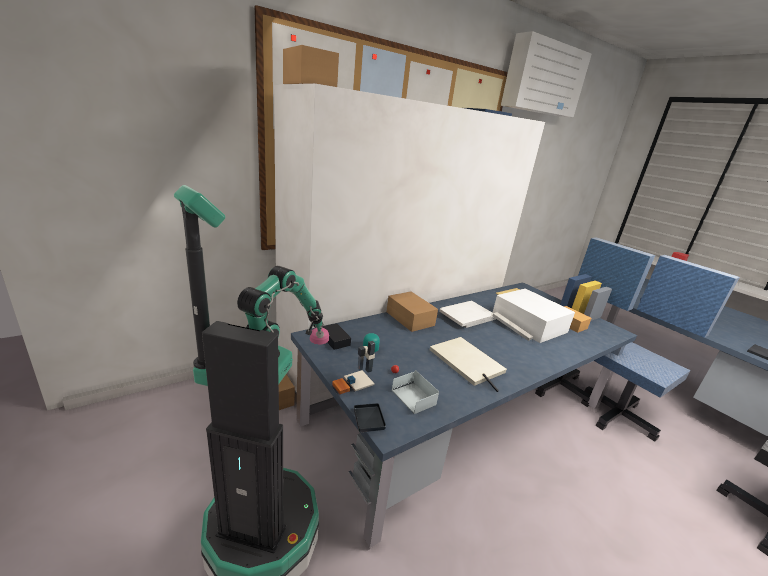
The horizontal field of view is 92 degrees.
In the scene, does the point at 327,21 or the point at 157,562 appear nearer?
the point at 157,562

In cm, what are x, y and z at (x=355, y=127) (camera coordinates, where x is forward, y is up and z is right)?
(212.1, 91.6, -16.3)

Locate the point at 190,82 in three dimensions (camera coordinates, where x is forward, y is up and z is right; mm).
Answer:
(2305, 1275, -1201)

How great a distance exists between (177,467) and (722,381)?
4.098m

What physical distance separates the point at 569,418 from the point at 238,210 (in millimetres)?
3134

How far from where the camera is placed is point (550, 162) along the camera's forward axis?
4.608 meters

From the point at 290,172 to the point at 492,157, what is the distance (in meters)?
1.514

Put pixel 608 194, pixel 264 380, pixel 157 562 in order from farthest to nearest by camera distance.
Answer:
1. pixel 608 194
2. pixel 157 562
3. pixel 264 380

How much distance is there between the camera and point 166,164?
2.405 m

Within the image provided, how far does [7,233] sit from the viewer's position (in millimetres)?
2115

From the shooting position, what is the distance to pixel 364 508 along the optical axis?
86.19 inches

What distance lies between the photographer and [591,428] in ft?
9.915

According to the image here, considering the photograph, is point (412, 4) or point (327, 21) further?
point (412, 4)

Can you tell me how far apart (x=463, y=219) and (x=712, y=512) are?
8.401 ft

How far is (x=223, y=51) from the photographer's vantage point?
2336 millimetres

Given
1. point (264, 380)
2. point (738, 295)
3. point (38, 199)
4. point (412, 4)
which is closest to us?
point (264, 380)

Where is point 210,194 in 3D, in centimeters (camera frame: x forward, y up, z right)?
(261.9, 65.9, -122.3)

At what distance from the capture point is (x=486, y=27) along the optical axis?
332.9 centimetres

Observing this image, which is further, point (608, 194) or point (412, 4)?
point (608, 194)

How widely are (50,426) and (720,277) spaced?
471.7cm

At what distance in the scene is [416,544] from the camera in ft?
6.671

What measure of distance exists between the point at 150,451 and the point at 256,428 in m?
1.478

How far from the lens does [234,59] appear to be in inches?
93.86
